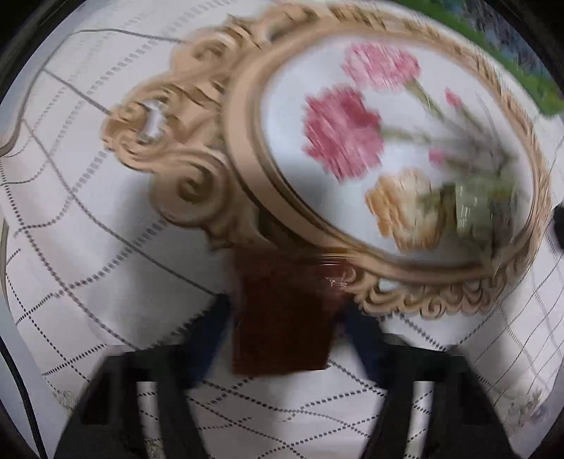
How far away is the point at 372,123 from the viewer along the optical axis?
3.54 inches

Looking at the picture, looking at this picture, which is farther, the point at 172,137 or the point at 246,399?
the point at 246,399

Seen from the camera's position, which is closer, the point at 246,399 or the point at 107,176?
the point at 107,176

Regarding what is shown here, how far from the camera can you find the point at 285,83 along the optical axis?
87 mm

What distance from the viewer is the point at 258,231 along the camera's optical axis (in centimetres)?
10.0

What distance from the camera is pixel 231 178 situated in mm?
97

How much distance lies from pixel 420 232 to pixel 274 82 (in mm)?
109

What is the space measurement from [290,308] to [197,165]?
83 millimetres

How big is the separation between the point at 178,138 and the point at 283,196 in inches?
2.49

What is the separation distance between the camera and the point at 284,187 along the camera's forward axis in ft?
0.322

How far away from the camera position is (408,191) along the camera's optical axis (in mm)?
96

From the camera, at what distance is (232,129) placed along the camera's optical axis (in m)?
0.093

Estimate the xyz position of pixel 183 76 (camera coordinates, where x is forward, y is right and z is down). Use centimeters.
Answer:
(8.5, -5.6, -9.2)

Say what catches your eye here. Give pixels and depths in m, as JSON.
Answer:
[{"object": "dark brown snack packet", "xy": [282, 318], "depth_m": 0.101}]

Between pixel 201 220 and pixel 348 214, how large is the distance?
0.071m

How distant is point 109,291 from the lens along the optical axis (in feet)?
0.347

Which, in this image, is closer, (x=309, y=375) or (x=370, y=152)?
(x=370, y=152)

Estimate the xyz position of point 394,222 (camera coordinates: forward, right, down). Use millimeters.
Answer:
(100, 56, -9)
